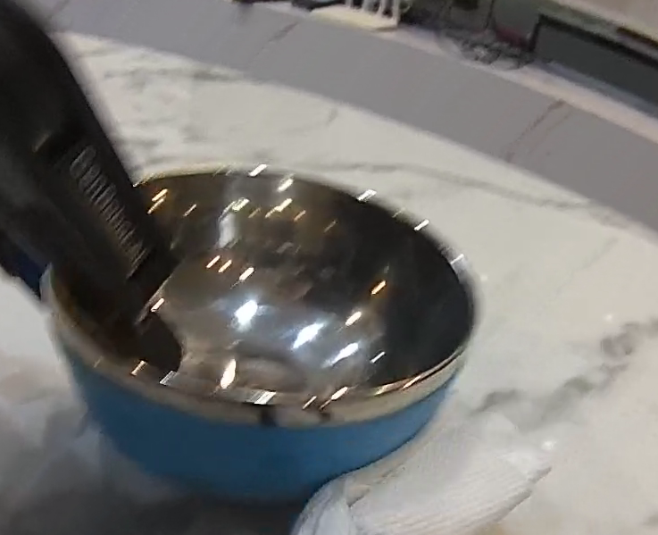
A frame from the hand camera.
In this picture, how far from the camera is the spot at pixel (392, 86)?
around 153.0 centimeters
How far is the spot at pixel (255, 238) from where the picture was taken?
around 22.1 centimeters
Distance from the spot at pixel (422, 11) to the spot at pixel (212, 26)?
around 55.4 centimeters
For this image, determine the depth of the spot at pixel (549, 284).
around 37.3 centimeters
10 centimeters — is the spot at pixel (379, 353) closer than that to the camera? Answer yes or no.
no
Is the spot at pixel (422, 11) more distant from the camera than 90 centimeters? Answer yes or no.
yes
